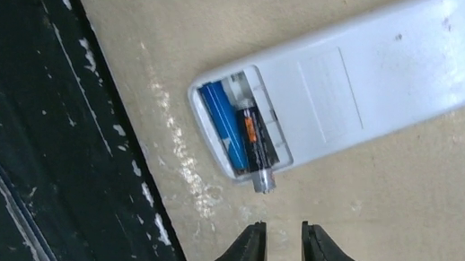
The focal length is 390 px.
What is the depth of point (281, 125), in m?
0.171
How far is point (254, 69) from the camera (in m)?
0.164
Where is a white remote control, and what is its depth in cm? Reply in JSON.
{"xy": [387, 73], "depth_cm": 16.5}
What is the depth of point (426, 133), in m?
0.197
